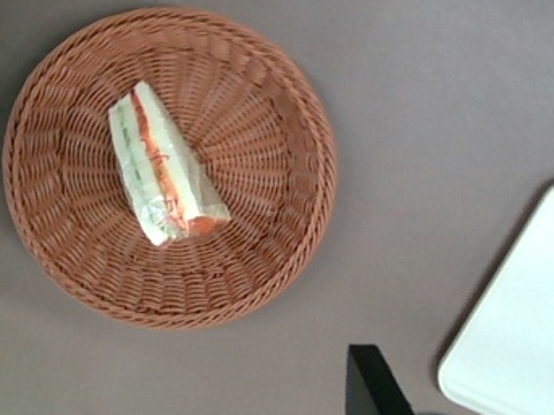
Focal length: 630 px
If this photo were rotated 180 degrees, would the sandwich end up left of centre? no
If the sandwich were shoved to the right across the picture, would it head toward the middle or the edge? the middle
